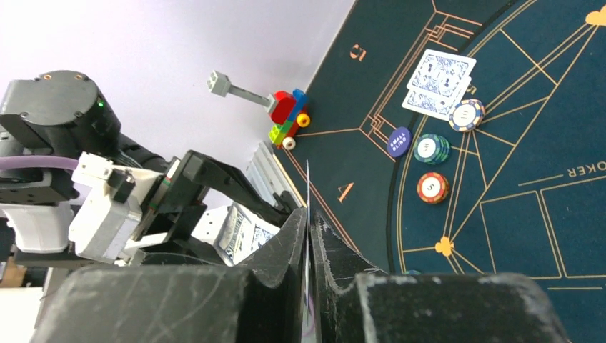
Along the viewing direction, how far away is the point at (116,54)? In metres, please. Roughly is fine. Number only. 0.58
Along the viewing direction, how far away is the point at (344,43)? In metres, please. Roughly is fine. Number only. 0.64
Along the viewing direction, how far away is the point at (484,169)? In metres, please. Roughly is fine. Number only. 0.37
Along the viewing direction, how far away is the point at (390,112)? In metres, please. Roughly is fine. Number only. 0.51
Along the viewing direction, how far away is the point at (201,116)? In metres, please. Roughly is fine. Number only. 0.72
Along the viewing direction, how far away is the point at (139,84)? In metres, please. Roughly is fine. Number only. 0.63
